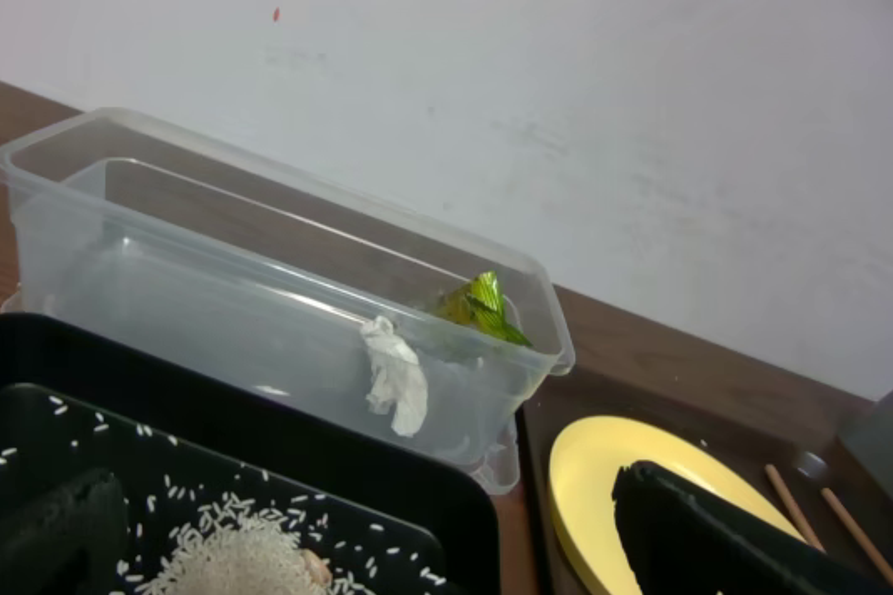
The gap between the jaw tips and the white scrap at 398,375 is about 20 cm.
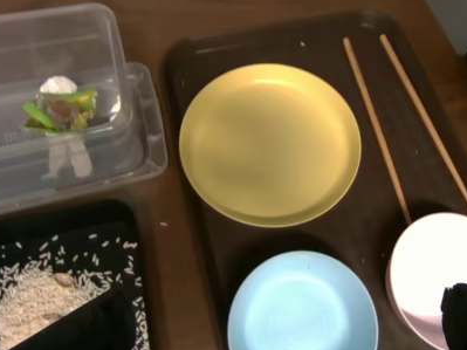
The gap between the jaw tips and the light-blue bowl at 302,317 is about 26 cm.
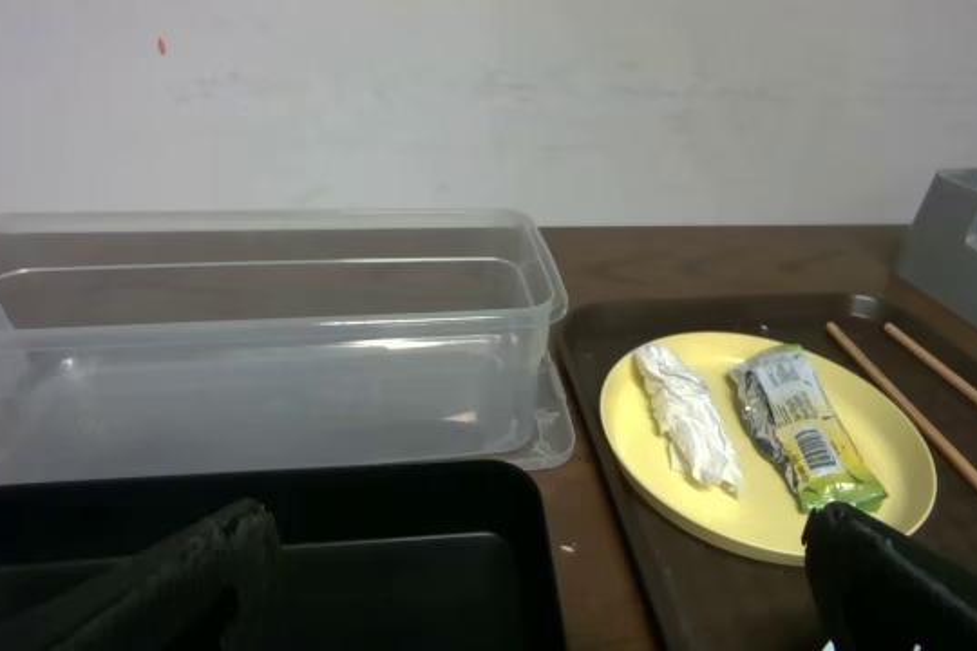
The gap between the jaw tips and the white scrap at 701,449 is about 24 cm.
